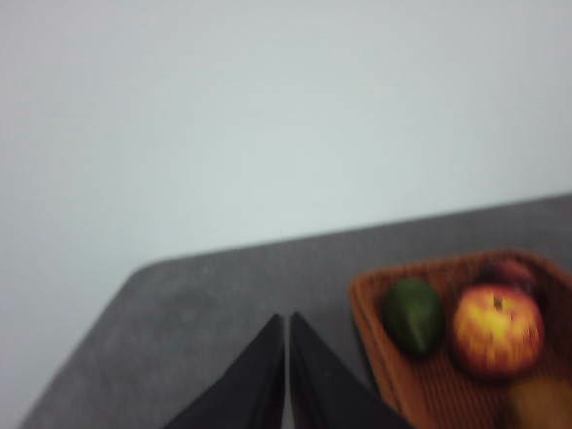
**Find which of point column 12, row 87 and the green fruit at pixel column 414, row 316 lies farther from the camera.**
My answer is point column 12, row 87.

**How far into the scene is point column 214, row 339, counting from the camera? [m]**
Estimated at 0.512 metres.

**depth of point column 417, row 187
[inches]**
Roughly 29.1 inches from the viewpoint.

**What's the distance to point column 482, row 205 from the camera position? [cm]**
About 75.5 centimetres from the camera.

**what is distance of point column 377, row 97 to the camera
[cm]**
68.5 centimetres.

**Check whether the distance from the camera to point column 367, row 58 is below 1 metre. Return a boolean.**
True

